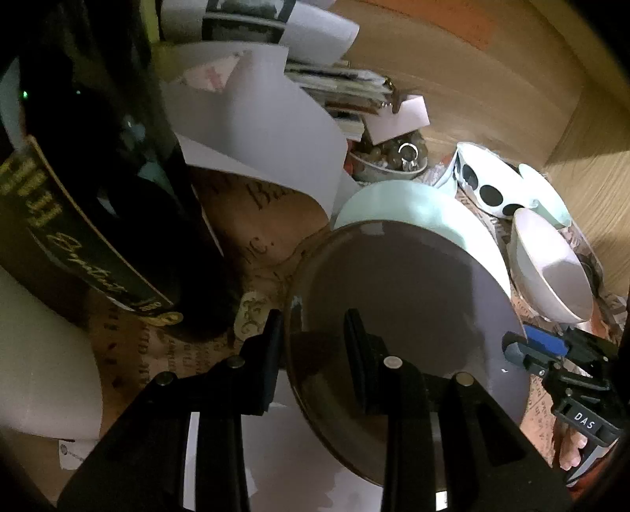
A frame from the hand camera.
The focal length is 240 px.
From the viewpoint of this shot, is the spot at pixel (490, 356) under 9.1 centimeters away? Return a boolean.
False
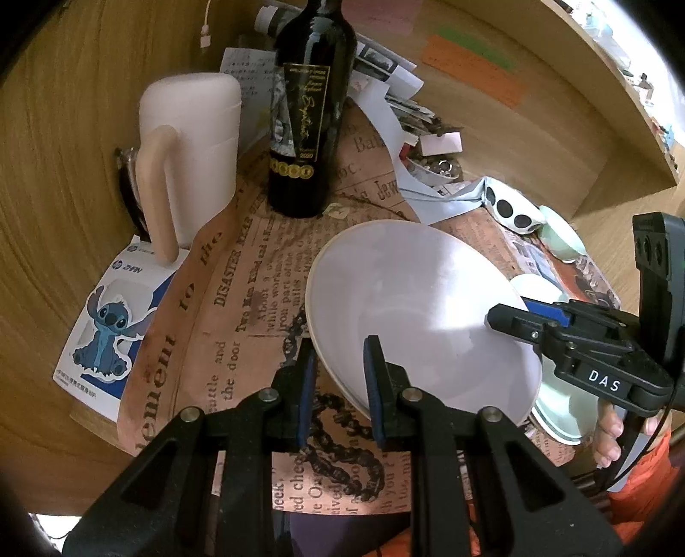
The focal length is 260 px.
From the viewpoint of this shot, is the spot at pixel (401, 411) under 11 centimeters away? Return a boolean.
True
